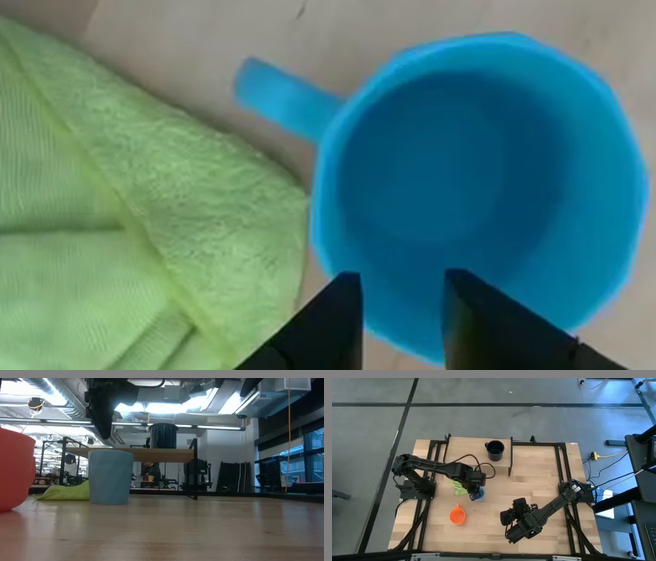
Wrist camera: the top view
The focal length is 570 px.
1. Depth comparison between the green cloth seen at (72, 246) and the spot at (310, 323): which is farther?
the green cloth seen at (72, 246)
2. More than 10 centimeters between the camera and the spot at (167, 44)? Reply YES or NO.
YES
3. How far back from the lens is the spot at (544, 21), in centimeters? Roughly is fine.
23 centimeters
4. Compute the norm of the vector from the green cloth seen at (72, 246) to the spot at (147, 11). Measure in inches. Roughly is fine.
4 inches
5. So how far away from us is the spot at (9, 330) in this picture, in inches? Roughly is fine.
9 inches
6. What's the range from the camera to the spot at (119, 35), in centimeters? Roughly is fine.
23 centimeters
